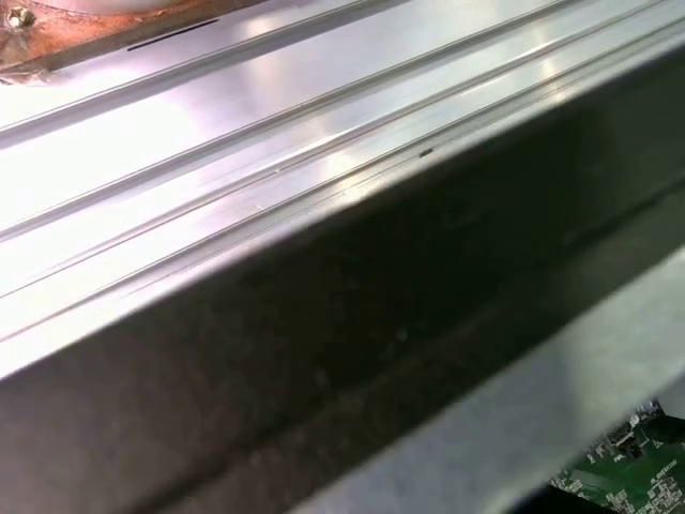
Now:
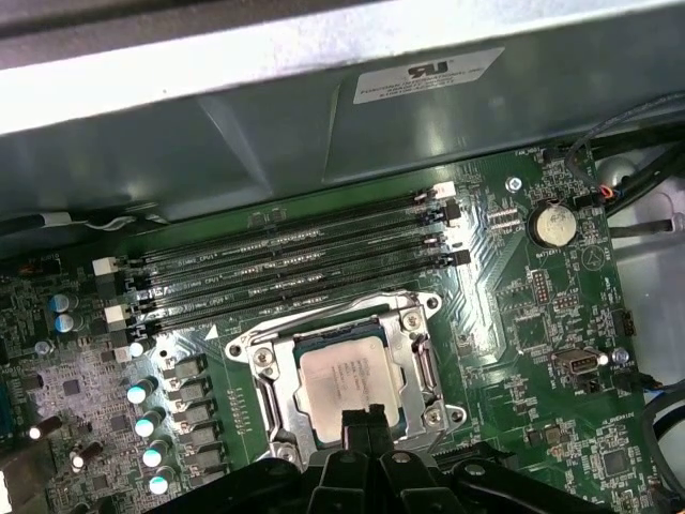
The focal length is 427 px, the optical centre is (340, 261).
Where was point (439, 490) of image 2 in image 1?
on the gripper
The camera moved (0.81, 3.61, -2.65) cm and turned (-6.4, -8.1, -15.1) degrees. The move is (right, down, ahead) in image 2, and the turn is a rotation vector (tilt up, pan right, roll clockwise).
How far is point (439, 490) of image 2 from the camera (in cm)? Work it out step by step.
Same point in image 1: it moves with the camera, so can't triangulate
Depth ≈ 9.2 cm
